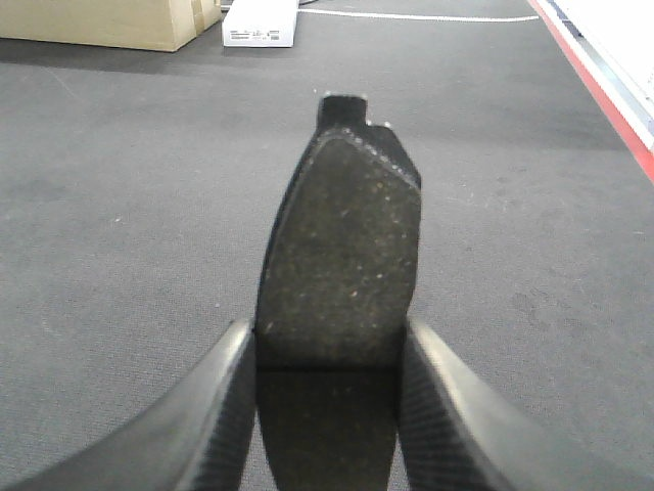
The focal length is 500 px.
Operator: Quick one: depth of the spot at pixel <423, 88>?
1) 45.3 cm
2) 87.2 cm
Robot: 2
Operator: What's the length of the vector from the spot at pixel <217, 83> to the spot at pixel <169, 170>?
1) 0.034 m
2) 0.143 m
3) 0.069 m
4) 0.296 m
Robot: 4
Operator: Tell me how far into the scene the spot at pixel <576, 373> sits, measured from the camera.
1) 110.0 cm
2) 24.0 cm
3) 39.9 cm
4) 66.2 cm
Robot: 3
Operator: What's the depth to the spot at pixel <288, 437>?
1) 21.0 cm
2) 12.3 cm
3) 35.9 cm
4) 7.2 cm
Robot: 2
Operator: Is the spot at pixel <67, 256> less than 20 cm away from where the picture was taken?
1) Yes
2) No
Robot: 2
